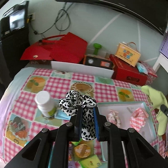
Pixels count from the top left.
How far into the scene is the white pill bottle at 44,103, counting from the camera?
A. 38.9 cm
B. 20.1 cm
B
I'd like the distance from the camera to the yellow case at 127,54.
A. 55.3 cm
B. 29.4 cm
A
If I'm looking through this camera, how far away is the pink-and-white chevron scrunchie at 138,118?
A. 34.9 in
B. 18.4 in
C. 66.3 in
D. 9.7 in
D
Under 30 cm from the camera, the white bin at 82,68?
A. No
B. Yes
A
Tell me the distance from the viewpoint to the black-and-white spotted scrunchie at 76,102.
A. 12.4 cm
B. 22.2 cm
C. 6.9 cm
A
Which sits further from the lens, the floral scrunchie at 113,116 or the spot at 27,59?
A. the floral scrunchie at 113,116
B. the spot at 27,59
B
